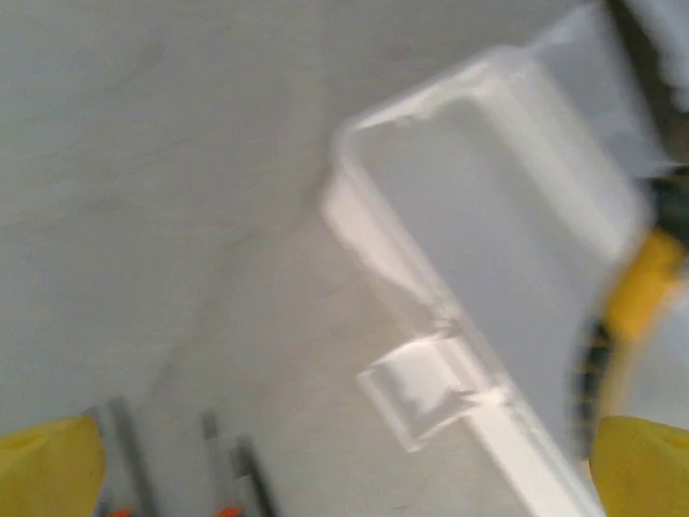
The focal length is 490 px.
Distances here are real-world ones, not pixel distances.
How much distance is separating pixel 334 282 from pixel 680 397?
0.271 m

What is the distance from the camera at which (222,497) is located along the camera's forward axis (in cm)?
24.7

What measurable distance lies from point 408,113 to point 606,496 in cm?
22.6

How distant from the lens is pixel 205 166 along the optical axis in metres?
0.294

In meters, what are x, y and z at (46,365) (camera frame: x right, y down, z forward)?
(-0.150, 0.054, 0.241)

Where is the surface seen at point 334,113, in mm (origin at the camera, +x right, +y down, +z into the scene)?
(-7, -99, 331)

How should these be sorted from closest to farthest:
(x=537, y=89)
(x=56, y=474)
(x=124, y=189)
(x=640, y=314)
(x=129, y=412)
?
(x=56, y=474)
(x=640, y=314)
(x=129, y=412)
(x=124, y=189)
(x=537, y=89)

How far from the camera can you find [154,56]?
0.304m

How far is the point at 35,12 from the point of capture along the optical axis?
0.289 meters

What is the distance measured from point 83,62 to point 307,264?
181 mm

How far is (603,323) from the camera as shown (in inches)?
5.31

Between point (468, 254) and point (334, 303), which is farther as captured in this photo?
point (468, 254)

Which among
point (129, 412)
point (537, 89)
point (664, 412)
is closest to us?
point (129, 412)

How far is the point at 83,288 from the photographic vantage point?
256 millimetres

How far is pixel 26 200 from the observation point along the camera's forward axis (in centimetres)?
25.9

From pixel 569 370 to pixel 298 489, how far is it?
0.194 m

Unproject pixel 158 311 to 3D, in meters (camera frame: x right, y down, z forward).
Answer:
(-0.101, 0.029, 0.264)

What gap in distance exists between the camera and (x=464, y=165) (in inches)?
13.70

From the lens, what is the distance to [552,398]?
31.6 cm

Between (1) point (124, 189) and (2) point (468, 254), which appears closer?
(1) point (124, 189)

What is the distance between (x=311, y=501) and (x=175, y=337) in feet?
0.378

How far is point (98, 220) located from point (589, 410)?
0.252 metres

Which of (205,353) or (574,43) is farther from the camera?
(574,43)
